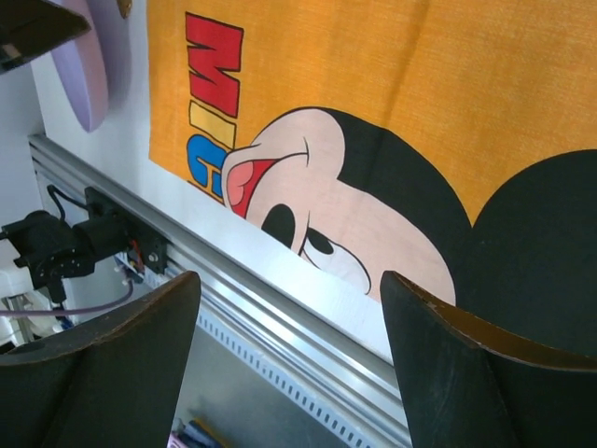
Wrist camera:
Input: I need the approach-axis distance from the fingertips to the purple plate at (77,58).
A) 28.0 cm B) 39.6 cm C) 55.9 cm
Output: A) 28.0 cm
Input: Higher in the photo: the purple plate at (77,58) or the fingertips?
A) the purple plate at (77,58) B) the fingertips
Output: A) the purple plate at (77,58)
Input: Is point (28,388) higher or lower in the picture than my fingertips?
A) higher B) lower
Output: B) lower
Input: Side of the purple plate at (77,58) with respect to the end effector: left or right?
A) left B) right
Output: A) left
